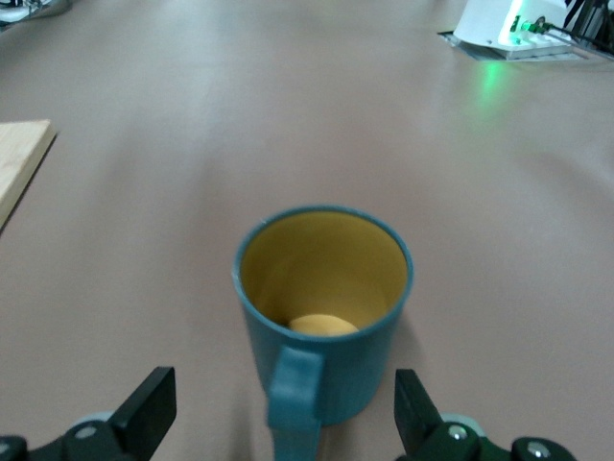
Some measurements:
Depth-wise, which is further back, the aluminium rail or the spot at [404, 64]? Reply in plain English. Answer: I can't tell, because I don't see any aluminium rail.
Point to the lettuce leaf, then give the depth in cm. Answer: This image doesn't seem to have a lettuce leaf in it.
How much distance separates the camera from the spot at [59, 116]? Reply in plain English. Answer: The depth is 48.8 centimetres.
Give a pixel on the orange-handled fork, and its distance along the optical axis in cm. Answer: I can't tell, because I don't see any orange-handled fork.
